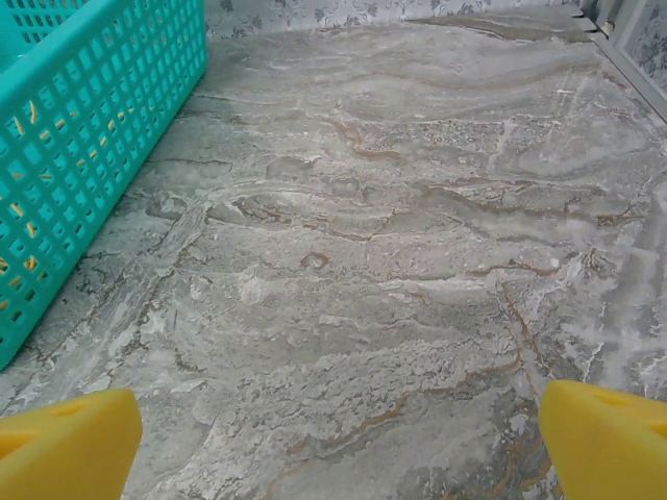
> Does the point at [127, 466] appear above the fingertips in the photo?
No.
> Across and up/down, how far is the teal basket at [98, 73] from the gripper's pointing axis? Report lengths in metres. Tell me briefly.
The gripper should go 0.118 m left and 0.066 m up.
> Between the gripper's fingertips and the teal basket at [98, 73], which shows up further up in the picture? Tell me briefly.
The teal basket at [98, 73] is further up in the picture.
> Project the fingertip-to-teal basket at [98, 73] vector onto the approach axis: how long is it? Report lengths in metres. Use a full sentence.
Only counting the approach direction, the teal basket at [98, 73] is forward of the fingertip plane by 0.150 m.
